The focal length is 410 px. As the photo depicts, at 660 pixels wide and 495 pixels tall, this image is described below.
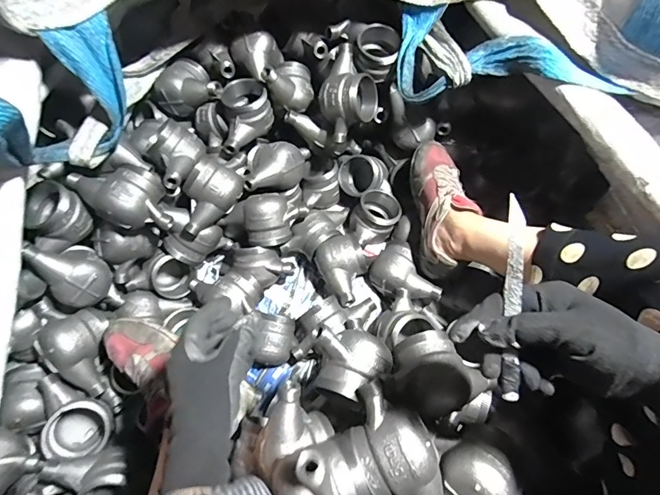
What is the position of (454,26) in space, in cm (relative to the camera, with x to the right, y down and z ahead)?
(21.0, -37.2, 68.4)

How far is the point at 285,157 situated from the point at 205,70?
0.773 feet

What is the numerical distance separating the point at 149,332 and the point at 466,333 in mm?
450

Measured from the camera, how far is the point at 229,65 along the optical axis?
74.2 centimetres

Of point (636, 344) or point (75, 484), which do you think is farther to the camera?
point (75, 484)

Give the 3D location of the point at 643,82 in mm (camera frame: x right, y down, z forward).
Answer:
(391, -206, 505)

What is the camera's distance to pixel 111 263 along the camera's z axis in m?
0.68

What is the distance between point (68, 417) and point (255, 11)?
30.21 inches

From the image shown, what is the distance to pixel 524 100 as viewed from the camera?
672 mm

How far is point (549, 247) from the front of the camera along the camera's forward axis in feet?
1.64

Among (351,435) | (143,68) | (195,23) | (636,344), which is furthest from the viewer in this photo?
(195,23)

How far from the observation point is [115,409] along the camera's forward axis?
2.128ft

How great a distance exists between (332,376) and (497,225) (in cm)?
32.7

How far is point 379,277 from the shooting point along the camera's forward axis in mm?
704

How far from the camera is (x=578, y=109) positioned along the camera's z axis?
0.52 metres

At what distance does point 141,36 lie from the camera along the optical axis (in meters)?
0.79

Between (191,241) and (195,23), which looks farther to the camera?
(195,23)

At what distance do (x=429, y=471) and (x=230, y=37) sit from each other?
823mm

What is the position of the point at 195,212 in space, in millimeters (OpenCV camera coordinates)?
(-221, -57, 672)

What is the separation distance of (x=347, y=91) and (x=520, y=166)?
1.190ft

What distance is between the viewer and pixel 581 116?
514 mm

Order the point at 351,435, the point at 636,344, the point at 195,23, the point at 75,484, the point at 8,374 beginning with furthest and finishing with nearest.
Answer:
the point at 195,23
the point at 8,374
the point at 75,484
the point at 351,435
the point at 636,344

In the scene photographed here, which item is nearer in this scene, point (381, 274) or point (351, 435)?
point (351, 435)
